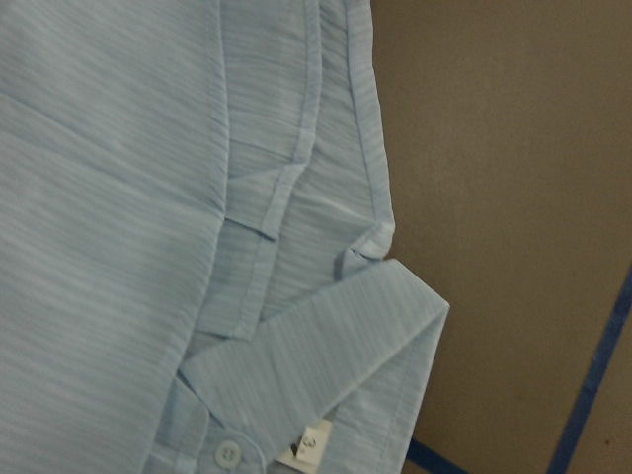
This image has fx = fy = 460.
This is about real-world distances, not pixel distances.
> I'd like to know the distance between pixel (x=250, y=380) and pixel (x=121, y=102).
Estimated: 15.3 centimeters.
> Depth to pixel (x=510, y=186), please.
Around 26.4 centimeters.
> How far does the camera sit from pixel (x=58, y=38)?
It's roughly 23.2 centimeters from the lens.
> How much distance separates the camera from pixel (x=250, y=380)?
Approximately 21.8 centimeters.
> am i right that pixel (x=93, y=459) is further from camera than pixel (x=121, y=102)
nope
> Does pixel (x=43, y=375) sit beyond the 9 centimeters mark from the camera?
yep
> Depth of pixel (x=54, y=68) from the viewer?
Its depth is about 22.8 centimeters.
